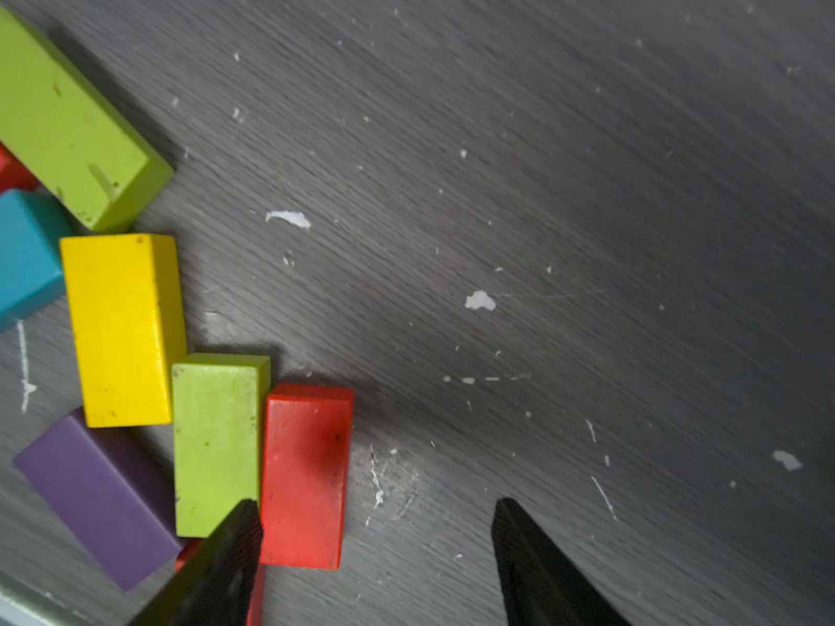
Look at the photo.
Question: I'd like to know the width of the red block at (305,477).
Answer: Roughly 2.9 cm.

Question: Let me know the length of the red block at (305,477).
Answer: Roughly 6.2 cm.

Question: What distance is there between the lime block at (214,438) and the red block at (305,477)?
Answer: Roughly 3.3 cm.

